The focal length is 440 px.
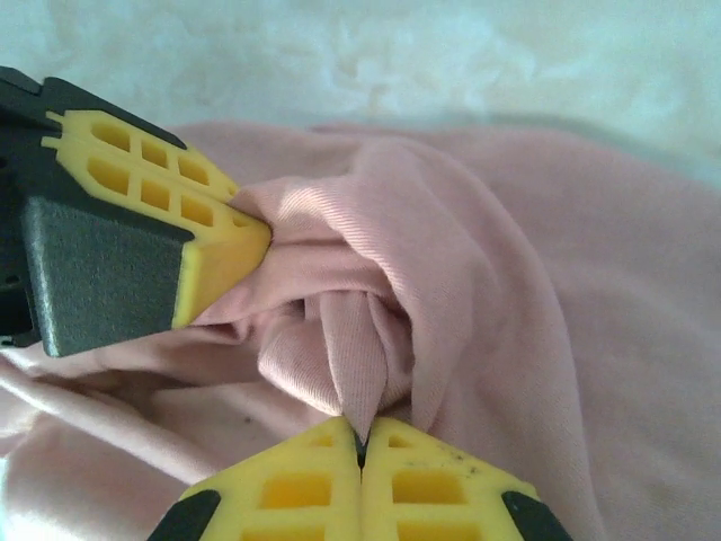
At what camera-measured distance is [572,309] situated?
6.15 inches

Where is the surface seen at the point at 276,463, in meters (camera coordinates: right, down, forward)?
(-0.014, 0.031, 0.072)

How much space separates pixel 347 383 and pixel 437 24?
6.82 inches

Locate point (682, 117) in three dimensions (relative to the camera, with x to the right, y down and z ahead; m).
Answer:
(0.114, -0.056, 0.155)

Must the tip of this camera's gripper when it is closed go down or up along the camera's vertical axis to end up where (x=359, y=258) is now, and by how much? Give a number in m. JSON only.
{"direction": "up", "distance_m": 0.039}

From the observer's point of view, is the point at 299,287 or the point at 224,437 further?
the point at 224,437

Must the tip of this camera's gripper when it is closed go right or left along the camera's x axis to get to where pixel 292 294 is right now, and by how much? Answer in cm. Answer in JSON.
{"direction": "left", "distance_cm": 2.0}

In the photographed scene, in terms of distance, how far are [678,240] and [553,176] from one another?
0.047 m

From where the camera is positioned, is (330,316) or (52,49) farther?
(52,49)

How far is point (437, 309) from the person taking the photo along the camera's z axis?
4.13 inches

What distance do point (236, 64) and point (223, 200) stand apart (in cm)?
14.1

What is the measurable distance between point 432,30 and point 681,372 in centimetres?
16.8

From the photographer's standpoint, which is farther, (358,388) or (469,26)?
(469,26)

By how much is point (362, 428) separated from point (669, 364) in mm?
119

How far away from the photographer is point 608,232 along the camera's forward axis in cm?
15.8

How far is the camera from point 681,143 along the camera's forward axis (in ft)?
0.506

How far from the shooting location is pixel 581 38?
17.2cm

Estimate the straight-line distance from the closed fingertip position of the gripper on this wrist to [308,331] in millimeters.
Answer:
32

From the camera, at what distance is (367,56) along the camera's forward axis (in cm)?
20.7

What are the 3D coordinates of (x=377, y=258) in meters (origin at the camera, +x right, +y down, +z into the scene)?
(0.004, -0.004, 0.103)

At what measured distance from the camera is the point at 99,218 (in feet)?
0.314

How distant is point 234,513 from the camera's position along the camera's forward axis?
59 mm

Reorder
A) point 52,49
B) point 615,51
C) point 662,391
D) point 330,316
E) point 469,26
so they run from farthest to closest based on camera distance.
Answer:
point 52,49
point 469,26
point 615,51
point 662,391
point 330,316

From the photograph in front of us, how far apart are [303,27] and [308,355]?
0.187 meters

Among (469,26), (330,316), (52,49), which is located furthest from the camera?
(52,49)

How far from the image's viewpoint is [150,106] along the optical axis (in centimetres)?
25.8

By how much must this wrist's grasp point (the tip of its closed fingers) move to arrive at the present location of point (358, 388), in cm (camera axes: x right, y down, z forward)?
(-0.1, -1.1, 0.1)
